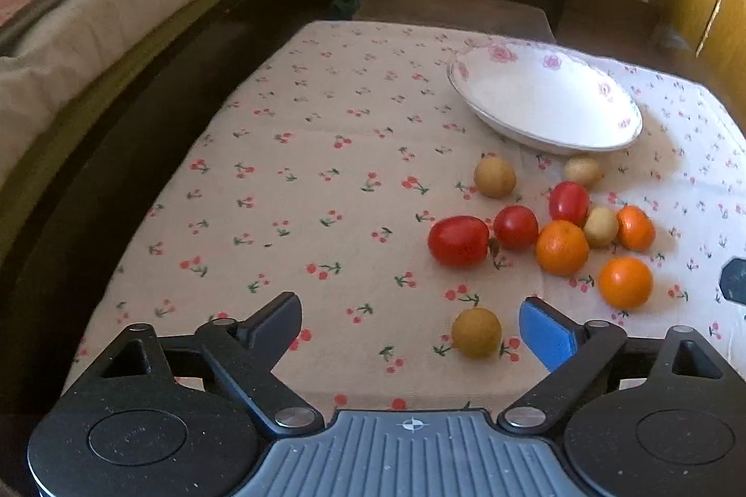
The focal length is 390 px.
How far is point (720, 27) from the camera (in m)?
0.773
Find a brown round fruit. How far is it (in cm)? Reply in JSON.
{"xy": [476, 332], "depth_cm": 19.0}
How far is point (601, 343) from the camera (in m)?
0.085
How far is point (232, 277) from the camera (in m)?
0.214
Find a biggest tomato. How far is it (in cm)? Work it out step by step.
Location: (458, 240)
Edge pixels: (427, 242), (488, 242)
Apparent span = 488 - 427 = 61 px
Physical span ≈ 3.6 cm
Distance = focal length * physical span / apparent span = 390 * 3.6 / 61 = 23.0 cm
